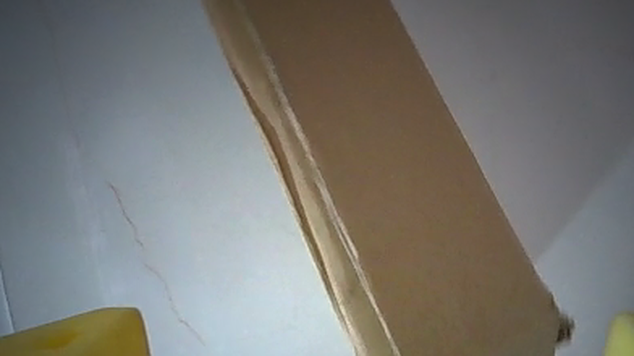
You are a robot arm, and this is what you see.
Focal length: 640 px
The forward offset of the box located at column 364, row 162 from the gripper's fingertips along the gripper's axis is 5.6 cm.
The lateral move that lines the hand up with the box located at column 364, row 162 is 0.3 cm to the left.
